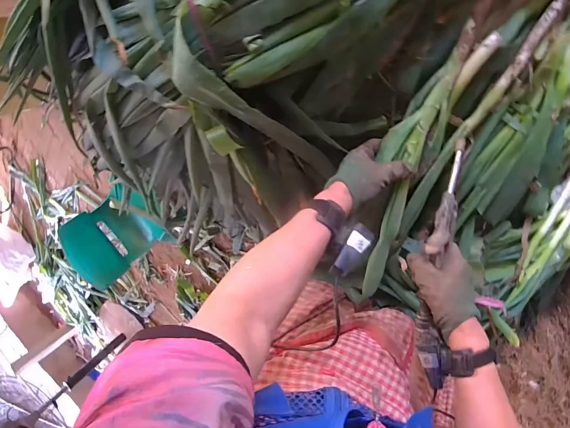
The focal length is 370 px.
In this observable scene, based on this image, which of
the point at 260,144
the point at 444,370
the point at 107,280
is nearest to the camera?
the point at 444,370

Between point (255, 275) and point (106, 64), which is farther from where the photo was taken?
point (106, 64)

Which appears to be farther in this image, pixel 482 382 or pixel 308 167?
pixel 308 167

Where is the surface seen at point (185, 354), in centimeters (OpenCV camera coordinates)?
(-6.8, 9.1, 22.0)

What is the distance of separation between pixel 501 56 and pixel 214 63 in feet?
1.42

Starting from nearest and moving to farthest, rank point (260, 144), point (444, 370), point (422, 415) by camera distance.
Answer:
point (422, 415), point (444, 370), point (260, 144)

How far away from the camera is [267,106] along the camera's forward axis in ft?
1.59

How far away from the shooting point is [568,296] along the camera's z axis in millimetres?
832

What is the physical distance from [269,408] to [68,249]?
0.99 metres

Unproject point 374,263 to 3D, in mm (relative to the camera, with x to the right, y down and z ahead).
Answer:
(145, 81, 578)

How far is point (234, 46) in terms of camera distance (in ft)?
1.30

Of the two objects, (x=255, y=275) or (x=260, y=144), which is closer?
(x=255, y=275)

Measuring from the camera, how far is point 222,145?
45.9 cm

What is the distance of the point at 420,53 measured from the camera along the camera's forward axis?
1.554 feet

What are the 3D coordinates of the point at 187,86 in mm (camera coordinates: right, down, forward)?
(-120, -148, 405)

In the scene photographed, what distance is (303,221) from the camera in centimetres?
41.5

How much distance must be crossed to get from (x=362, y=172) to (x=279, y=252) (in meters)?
0.17

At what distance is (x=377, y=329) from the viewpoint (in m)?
0.57

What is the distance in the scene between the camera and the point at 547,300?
0.90m

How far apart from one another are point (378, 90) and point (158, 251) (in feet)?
4.30

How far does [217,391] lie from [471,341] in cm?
32.6

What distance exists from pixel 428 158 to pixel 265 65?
0.946ft

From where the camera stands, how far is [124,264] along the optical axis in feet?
3.79
